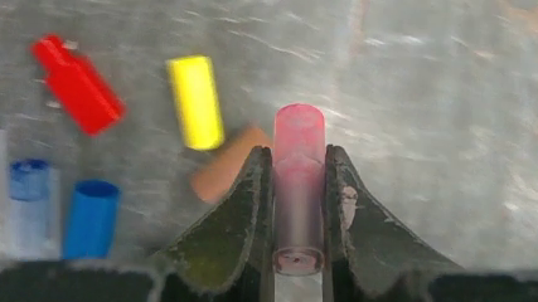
Between the yellow cap seen at (190, 68) and the solid blue cap seen at (97, 195), the distance is 0.052 m.
The breadth of the yellow cap seen at (190, 68) is about 0.013 m.
Width-wise, the red cap seen at (86, 97) comes in at 0.014 m.
The red cap seen at (86, 97) appears at a camera distance of 0.172 m.
The physical length of the yellow cap seen at (190, 68) comes to roughly 0.032 m.
The solid blue cap seen at (97, 195) sits 0.179 m from the camera.
From the viewpoint of this photo, the yellow cap seen at (190, 68) is 0.180 m away.
